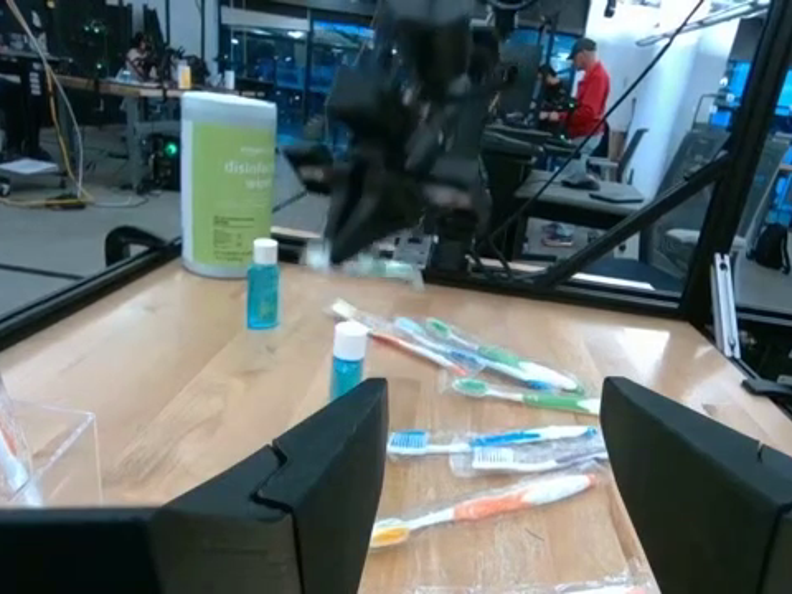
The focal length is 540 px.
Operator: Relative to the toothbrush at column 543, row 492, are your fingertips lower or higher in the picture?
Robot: higher
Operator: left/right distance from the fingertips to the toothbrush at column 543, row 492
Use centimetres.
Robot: right by 5.8 centimetres
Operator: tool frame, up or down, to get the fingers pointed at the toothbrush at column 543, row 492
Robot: down
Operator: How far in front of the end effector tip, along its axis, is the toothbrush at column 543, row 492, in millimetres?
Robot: 203 millimetres
